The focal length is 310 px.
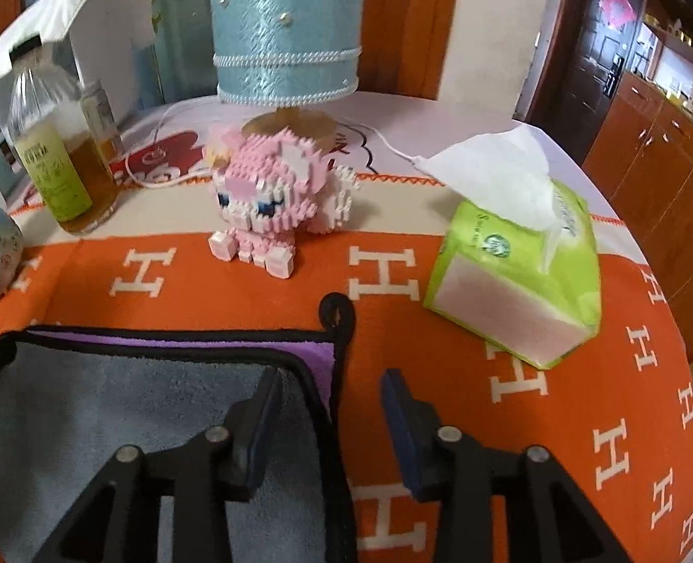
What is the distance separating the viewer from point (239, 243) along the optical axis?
198mm

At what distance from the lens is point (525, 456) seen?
6.4cm

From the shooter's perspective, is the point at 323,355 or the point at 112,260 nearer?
the point at 323,355

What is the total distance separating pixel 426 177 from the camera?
10.81 inches

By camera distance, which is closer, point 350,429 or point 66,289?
point 350,429

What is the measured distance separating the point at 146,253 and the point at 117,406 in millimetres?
120

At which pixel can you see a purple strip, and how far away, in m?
(315,352), 0.152 m

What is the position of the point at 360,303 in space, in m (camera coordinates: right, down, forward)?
(0.009, 0.014, 0.186)

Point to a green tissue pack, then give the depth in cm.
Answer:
(521,272), 13.4 cm

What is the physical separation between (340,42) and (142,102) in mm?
435

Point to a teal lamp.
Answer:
(285, 26)

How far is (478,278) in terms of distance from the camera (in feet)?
0.484

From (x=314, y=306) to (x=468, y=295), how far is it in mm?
90

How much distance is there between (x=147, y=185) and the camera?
0.246m

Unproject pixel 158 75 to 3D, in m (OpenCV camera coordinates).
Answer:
(-0.328, -0.378, 0.381)

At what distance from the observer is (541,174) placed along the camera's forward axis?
0.174m

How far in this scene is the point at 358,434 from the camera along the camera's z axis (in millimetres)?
140

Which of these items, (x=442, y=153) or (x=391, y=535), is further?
(x=442, y=153)

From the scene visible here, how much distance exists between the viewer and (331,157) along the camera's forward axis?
284mm

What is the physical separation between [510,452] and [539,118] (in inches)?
127.51
